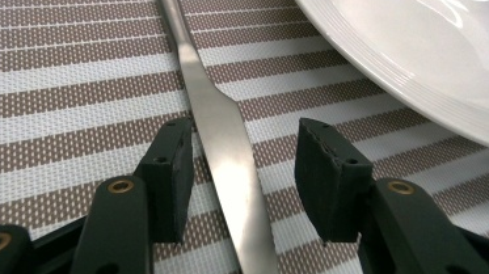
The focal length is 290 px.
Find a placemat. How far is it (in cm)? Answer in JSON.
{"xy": [84, 93], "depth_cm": 12.0}
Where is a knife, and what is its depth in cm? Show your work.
Position in the image: (215, 112)
Edge pixels: (203, 149), (247, 136)
Size in pixels = sqrt((247 - 203)**2 + (149 - 136)**2) = 46 px
Real size ~ 2.0 cm
Distance = focal length * real size / size in pixels = 290 * 2.0 / 46 = 12.6 cm
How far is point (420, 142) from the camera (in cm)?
14.4
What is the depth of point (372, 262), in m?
0.07
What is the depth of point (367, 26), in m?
0.17
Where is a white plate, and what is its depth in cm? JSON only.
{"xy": [418, 36], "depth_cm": 17.3}
